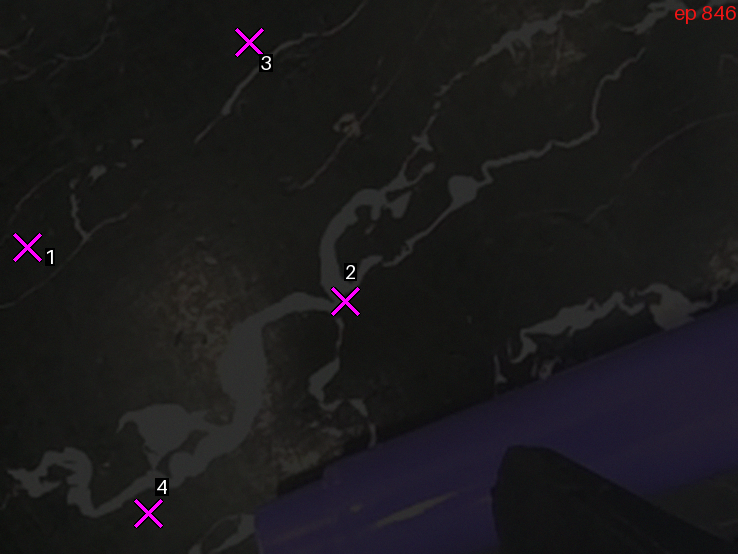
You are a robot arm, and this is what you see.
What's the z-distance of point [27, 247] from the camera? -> Approx. 292 mm.
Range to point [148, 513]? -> Approx. 291 mm.
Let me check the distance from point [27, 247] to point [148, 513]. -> Approx. 78 mm.
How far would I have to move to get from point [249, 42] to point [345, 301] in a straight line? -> Approx. 69 mm.
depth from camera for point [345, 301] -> Approx. 284 mm.
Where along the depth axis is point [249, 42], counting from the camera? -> Approx. 284 mm.
